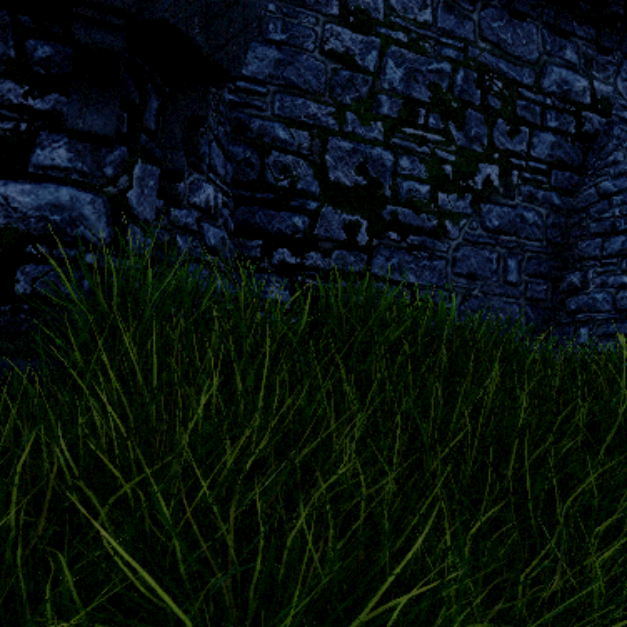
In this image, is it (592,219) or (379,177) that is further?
(592,219)

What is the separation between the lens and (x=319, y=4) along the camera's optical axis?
25.9ft

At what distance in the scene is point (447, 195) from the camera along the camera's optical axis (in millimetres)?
8428

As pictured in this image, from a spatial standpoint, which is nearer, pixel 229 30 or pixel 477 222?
pixel 229 30

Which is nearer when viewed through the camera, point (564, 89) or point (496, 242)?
point (496, 242)

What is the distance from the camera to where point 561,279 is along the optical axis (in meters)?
9.04

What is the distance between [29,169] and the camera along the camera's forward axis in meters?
4.21

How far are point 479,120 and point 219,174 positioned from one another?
469cm

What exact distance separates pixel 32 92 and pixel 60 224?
0.98 meters

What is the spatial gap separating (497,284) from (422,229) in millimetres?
1647

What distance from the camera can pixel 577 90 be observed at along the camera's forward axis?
367 inches

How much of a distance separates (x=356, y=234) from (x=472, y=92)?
10.8 ft

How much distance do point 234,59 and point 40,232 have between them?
2075 mm

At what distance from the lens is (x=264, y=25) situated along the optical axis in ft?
25.1

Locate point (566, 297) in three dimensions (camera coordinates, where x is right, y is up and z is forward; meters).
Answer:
(4.45, 0.29, 8.87)

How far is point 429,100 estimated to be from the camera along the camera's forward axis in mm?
8390

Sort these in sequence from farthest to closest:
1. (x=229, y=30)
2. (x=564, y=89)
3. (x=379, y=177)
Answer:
(x=564, y=89)
(x=379, y=177)
(x=229, y=30)

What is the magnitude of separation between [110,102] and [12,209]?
1.06 m

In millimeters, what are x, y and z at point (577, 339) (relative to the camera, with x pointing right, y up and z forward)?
(4432, -419, 8417)

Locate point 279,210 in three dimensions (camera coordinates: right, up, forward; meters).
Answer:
(-0.43, 1.45, 7.62)

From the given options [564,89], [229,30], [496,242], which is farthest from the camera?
[564,89]

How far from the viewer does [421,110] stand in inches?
328

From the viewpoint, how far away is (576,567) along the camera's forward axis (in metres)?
1.88
